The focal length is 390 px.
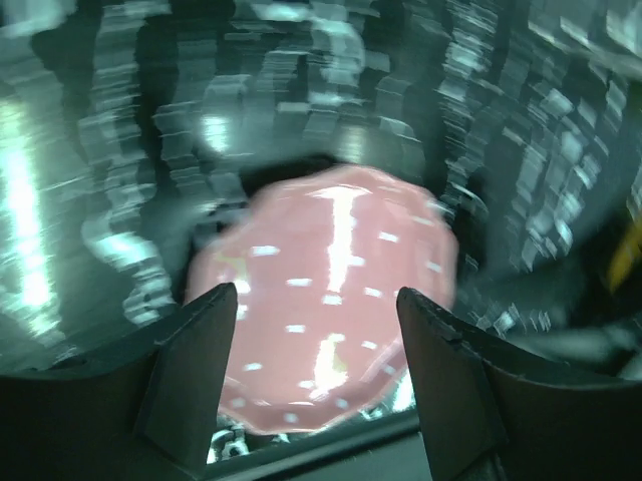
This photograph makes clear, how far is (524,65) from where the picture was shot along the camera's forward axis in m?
0.292

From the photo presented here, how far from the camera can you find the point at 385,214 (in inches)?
10.39

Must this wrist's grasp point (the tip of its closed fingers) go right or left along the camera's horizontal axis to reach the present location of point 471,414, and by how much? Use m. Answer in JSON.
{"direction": "right", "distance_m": 0.032}

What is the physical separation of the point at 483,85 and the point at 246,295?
0.732ft

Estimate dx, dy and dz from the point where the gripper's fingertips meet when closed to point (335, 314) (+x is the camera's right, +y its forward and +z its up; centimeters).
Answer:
(1.1, 13.1, -3.1)

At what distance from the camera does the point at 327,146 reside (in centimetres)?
24.3

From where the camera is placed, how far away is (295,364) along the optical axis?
0.913 feet

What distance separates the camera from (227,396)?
0.256 metres

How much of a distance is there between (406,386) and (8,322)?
1.006 feet

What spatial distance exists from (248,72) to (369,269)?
14.9cm

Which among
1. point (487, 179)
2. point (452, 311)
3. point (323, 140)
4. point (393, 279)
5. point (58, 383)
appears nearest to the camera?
point (58, 383)

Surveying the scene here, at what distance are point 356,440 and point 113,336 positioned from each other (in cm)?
24.3

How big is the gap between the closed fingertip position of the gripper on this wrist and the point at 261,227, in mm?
101

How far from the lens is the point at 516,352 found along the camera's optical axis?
85mm

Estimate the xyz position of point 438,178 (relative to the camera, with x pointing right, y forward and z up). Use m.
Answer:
(0.087, 0.293, 0.049)

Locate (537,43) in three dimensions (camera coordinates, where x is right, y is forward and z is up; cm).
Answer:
(16.1, 29.0, 15.0)

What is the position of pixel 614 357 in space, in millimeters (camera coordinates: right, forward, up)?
(184, 244, -71)

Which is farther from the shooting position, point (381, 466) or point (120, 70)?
point (381, 466)

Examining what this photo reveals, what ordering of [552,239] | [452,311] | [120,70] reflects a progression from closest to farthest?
[120,70], [452,311], [552,239]

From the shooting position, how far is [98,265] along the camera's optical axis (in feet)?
0.680

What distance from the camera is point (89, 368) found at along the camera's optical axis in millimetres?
67

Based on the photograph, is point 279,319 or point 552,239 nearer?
point 279,319

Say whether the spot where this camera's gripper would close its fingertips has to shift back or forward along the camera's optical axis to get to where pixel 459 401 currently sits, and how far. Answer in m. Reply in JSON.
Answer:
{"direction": "back", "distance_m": 0.065}

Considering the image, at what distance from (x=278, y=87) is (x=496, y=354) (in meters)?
0.185

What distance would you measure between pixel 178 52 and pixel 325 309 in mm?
179

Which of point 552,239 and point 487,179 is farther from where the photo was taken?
point 552,239

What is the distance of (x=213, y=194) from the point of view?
0.222m
